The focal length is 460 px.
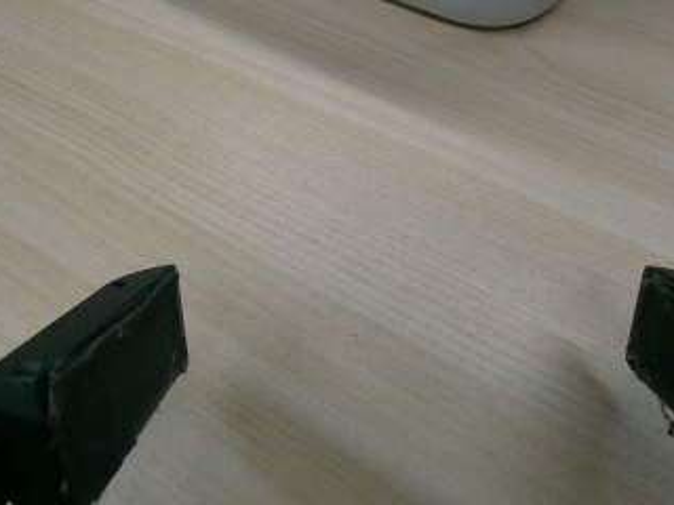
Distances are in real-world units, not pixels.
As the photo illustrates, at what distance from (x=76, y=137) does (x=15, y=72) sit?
1.79 inches

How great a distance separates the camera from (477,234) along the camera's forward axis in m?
0.121

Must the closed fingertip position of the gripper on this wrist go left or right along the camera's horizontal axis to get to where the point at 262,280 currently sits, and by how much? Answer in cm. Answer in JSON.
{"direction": "left", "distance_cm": 3.5}

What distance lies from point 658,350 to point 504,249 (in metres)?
0.047

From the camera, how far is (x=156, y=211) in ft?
0.444

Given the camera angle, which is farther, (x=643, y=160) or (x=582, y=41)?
(x=582, y=41)

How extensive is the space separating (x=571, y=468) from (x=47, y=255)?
14.4 centimetres

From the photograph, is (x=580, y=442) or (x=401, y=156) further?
(x=401, y=156)

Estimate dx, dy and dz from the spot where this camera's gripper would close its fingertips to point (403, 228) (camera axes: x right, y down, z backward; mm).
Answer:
(2, -15, -13)

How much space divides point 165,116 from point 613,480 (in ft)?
0.521

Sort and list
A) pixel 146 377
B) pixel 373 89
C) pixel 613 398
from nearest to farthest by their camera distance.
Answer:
pixel 146 377
pixel 613 398
pixel 373 89

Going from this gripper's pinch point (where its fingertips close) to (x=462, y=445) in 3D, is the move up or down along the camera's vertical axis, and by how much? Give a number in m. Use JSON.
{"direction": "down", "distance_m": 0.034}

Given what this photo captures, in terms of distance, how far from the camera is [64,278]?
0.421 ft

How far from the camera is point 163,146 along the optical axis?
0.147 meters

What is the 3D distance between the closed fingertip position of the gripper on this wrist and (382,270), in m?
0.010

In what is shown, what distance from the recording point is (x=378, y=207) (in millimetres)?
128

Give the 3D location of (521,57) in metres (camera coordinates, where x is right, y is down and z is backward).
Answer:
(0.062, -0.065, -0.149)

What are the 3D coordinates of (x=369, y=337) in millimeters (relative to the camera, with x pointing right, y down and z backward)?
(8, 21, -112)

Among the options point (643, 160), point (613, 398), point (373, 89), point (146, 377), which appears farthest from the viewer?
point (373, 89)

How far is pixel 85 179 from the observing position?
14.3 cm

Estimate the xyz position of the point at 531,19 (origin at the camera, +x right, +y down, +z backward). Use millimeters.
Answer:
(69, -82, -156)

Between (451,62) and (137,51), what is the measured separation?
0.112m

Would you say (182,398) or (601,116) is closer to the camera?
(182,398)

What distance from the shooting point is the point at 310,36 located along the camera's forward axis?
0.536 ft

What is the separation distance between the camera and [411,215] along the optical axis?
0.413ft

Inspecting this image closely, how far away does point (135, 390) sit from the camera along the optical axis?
0.073 meters

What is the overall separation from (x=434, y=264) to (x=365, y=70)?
7.5 centimetres
